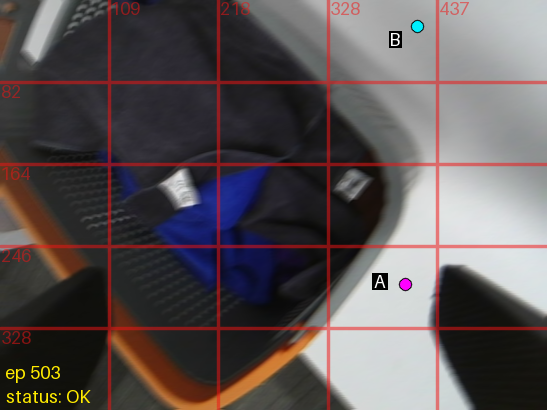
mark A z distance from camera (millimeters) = 422
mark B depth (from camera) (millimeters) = 392
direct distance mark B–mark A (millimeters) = 246
